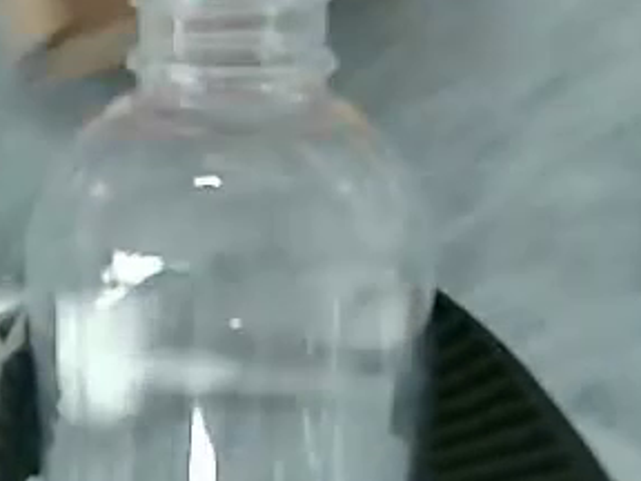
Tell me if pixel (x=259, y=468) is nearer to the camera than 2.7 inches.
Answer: no
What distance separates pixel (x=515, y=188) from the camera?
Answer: 8.5 inches
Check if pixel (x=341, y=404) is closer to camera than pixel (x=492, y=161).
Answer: yes
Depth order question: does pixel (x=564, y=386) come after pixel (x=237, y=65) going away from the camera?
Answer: yes
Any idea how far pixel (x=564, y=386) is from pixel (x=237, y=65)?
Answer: 4.8 inches
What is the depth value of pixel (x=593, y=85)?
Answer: 8.6 inches
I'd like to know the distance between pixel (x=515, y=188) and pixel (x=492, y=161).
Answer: 0.3 inches
